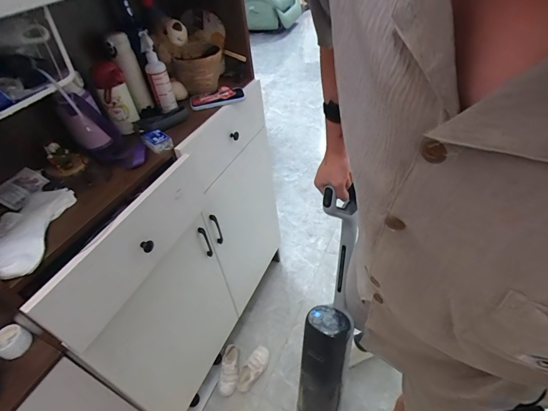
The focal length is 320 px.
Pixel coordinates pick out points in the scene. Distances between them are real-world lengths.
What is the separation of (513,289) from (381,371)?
128.2 centimetres

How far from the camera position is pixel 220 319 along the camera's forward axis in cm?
124.8

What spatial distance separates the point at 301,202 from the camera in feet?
6.94

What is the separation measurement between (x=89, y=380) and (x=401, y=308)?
0.98m

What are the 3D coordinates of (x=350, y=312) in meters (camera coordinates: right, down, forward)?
(0.210, 0.293, 0.882)

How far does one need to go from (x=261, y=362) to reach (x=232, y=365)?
0.426 ft

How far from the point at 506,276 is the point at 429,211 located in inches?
2.54

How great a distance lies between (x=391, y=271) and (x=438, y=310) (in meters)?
0.06

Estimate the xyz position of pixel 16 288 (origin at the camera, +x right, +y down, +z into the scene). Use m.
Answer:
(-0.445, 0.144, 0.556)

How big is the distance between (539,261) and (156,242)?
70.5 centimetres

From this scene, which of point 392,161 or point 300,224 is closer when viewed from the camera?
point 392,161

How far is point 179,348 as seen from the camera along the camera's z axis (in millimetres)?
1062

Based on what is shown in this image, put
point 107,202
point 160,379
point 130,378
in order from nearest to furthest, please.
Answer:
point 107,202
point 130,378
point 160,379

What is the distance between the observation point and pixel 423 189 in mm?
245

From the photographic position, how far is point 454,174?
218mm

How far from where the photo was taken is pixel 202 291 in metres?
1.09

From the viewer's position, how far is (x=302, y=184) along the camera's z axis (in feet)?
7.32

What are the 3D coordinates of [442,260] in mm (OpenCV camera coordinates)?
(137, 45, 262)

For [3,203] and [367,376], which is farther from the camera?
[367,376]

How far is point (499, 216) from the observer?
7.85 inches

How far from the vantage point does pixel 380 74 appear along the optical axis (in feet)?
0.79

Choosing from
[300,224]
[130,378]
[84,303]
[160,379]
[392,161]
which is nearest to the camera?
[392,161]

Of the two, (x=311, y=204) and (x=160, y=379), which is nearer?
(x=160, y=379)
